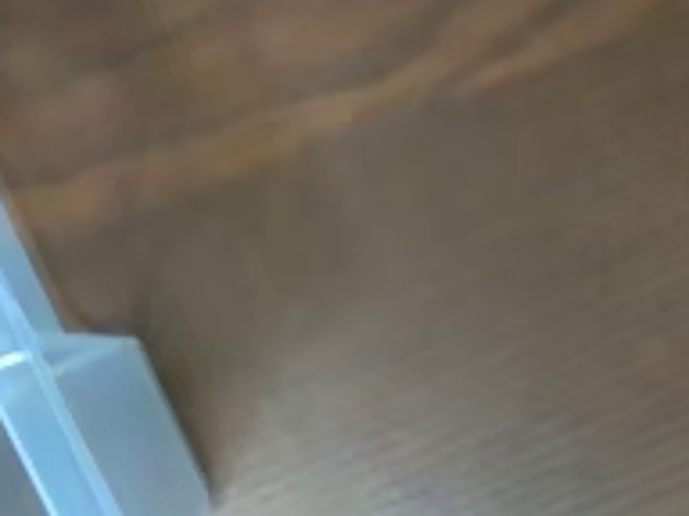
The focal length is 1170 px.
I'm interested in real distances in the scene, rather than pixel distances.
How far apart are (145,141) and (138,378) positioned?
0.234 ft

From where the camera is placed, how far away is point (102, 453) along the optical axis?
25.6cm

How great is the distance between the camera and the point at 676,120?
349 mm

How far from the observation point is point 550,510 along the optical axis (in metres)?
0.355

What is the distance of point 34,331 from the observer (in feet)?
0.811

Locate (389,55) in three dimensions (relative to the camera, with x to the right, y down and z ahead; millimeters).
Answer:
(15, -61, 359)

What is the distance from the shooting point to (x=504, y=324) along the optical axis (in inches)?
14.01

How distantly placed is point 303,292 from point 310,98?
5.9 cm

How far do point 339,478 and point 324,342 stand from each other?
0.042 m

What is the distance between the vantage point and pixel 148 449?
1.107ft

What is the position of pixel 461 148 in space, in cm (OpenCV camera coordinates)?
(3.7, -3.3, 35.7)

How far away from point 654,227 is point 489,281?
0.176 feet

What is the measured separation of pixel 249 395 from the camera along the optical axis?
366mm

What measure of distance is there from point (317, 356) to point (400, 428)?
0.110 feet

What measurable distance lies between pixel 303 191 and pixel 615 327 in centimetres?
10.4

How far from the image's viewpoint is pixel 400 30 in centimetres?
35.9

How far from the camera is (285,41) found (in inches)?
14.30

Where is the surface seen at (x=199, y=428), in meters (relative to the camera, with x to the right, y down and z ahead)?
(-0.042, 0.052, 0.368)
